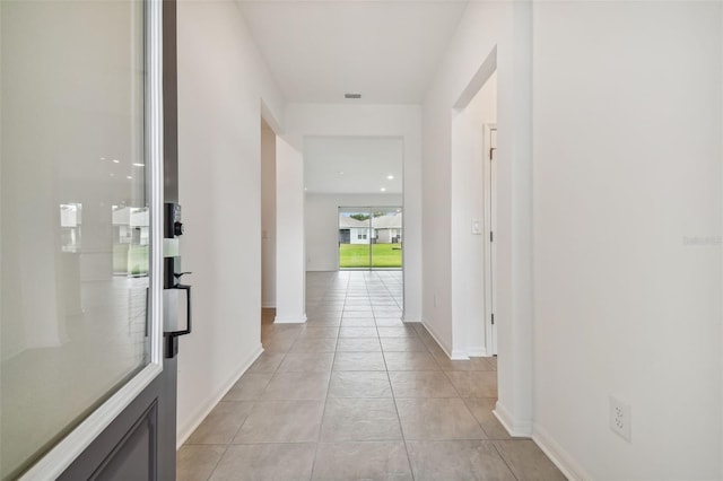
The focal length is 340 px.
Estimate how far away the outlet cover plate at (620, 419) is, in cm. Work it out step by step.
Edge pixels: (611, 396), (630, 441)
Physical size ≈ 17.0 cm
Size in the image = √((630 - 611)² + (441 - 396)²) = 49 px
Depth = focal length × physical size / size in the image = 340 × 17.0 / 49 = 118.0 cm
